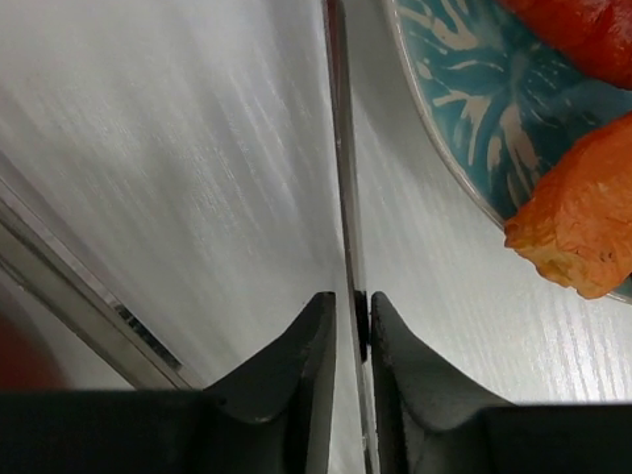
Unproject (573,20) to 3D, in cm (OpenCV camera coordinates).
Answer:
(5.2, -4.4, 10.0)

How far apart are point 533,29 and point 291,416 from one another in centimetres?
9.4

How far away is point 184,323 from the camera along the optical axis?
0.161 meters

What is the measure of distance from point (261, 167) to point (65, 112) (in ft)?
0.170

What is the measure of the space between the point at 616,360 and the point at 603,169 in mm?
102

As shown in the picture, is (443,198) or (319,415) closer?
(319,415)

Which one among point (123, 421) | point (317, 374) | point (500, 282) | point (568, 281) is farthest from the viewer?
point (500, 282)

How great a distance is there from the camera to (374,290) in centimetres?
16.0

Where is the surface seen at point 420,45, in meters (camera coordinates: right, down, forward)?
(0.023, -0.041, 0.110)

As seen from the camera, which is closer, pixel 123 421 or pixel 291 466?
pixel 123 421

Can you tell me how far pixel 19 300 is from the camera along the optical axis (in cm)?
15.4

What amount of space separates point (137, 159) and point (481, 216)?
9.9cm

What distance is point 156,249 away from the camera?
15.1 cm

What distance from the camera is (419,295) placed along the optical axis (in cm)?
16.2

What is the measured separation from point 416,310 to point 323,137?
0.063 m

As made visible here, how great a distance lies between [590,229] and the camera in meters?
0.109

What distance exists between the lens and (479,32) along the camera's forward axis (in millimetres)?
116

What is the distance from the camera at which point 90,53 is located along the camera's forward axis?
0.130 meters

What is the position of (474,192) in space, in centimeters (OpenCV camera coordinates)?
(3.8, -1.1, 12.1)

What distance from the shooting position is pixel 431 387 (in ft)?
0.262

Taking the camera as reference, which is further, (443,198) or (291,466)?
(443,198)

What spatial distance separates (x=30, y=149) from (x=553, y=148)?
136 millimetres

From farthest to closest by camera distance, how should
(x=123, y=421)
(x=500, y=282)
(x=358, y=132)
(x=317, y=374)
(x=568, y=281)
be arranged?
(x=500, y=282), (x=358, y=132), (x=568, y=281), (x=317, y=374), (x=123, y=421)
